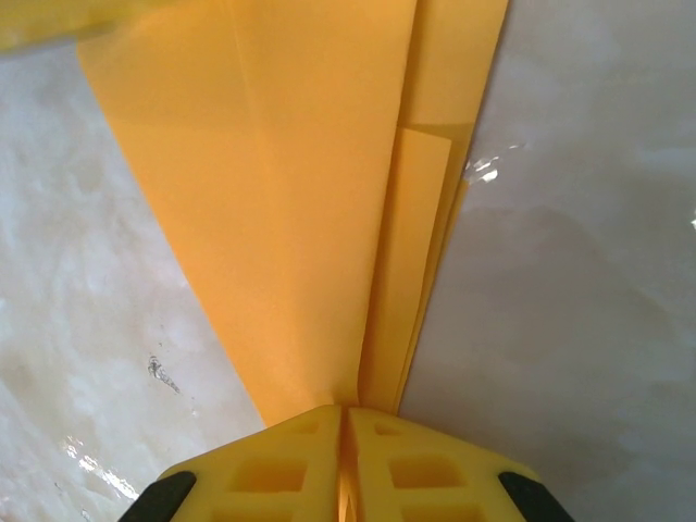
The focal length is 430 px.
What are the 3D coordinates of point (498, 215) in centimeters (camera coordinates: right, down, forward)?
(2.4, -0.8, 6.9)

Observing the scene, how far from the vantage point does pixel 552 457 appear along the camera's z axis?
73mm

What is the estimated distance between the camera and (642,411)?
6.6 cm

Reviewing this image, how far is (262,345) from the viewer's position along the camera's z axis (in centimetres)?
9.4

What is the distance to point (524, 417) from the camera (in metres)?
0.07

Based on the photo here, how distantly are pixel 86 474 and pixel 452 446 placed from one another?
134mm

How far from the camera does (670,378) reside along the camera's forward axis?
6.3 centimetres

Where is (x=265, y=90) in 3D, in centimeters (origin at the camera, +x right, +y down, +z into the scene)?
(-1.5, -3.2, 7.8)

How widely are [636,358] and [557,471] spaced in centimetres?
2.5

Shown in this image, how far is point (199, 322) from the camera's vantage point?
0.10m

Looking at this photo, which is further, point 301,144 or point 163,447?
point 163,447

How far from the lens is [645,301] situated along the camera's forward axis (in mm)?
63

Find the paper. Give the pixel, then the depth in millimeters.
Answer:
(295, 185), 80 millimeters

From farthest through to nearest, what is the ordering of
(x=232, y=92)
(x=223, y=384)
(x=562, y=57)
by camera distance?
(x=223, y=384) → (x=232, y=92) → (x=562, y=57)

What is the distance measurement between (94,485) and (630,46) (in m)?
0.18

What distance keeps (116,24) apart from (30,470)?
16.1 cm

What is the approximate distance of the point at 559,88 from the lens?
6.2 centimetres

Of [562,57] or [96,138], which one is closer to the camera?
[562,57]
